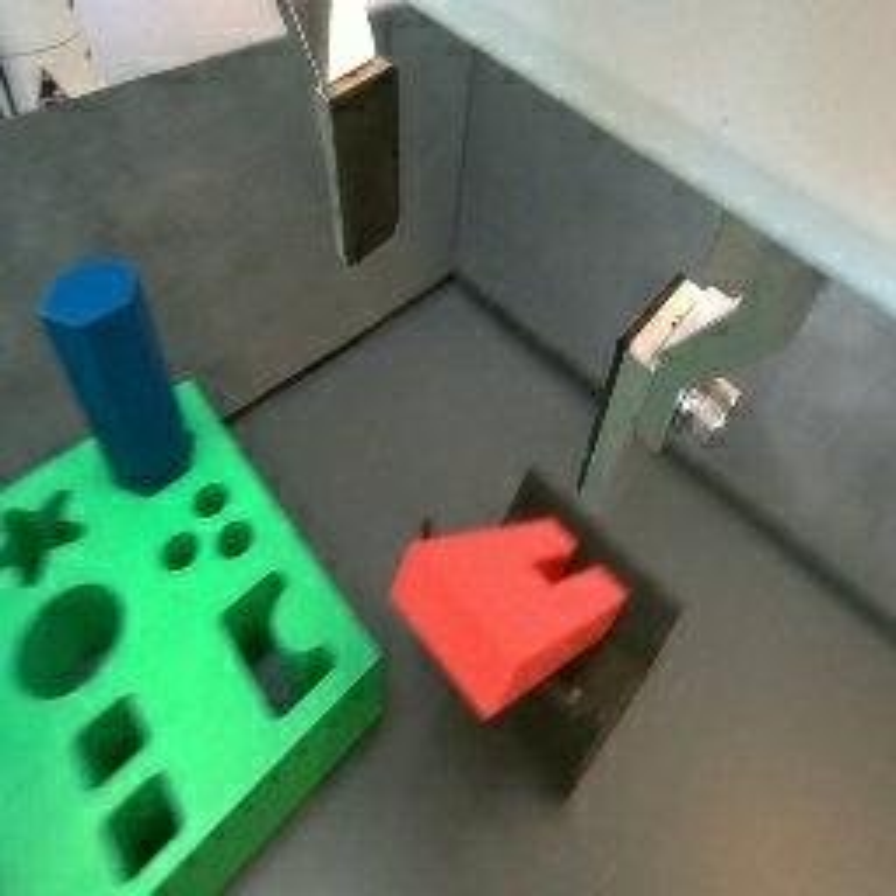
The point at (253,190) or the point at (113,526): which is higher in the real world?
the point at (253,190)
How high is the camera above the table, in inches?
about 12 inches
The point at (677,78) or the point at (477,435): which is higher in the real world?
the point at (677,78)
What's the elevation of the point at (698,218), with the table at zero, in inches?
about 4 inches
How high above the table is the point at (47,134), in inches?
about 6 inches
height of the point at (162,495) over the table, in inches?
about 2 inches
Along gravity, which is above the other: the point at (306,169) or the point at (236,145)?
the point at (236,145)
